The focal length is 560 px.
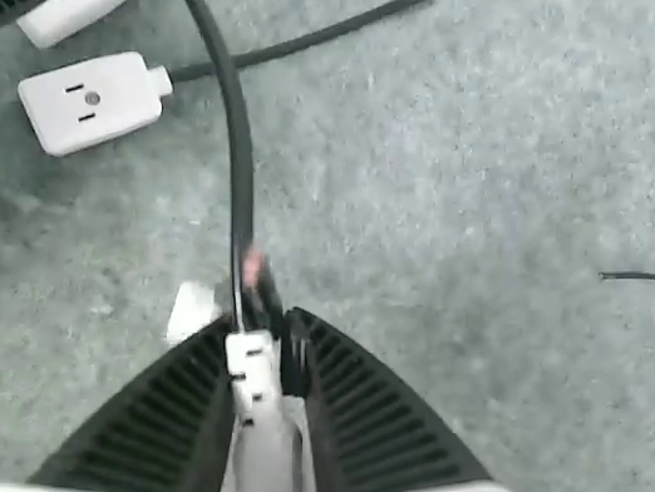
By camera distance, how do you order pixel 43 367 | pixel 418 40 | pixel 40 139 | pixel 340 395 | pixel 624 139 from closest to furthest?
pixel 340 395 → pixel 40 139 → pixel 43 367 → pixel 418 40 → pixel 624 139

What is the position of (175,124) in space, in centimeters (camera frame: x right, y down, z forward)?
(-6.7, -5.3, 24.7)

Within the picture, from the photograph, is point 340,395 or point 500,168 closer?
point 340,395

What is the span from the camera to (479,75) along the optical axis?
0.28m

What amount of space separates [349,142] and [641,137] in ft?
0.52

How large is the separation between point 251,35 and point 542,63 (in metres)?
0.15

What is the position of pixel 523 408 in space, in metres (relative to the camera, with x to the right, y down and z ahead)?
(0.099, 0.082, 0.292)

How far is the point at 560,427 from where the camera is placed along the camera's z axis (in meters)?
0.30

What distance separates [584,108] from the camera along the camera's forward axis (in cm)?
29.1

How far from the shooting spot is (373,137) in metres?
0.27

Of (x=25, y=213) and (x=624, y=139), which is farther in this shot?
(x=624, y=139)

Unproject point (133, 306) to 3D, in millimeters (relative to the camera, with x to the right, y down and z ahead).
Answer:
(-85, 27, 249)

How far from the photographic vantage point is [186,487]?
3.23 inches

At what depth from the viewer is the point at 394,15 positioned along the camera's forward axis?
0.27 metres

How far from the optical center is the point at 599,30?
0.955ft

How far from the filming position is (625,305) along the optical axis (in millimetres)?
302

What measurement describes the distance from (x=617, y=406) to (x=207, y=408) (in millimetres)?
274

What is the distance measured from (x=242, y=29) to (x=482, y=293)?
169mm

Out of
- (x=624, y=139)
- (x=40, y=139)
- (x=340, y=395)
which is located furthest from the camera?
(x=624, y=139)

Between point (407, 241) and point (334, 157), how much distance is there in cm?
5.4

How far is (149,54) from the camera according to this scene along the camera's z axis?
24.3 centimetres

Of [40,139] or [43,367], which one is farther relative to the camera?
[43,367]

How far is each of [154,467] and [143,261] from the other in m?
0.17
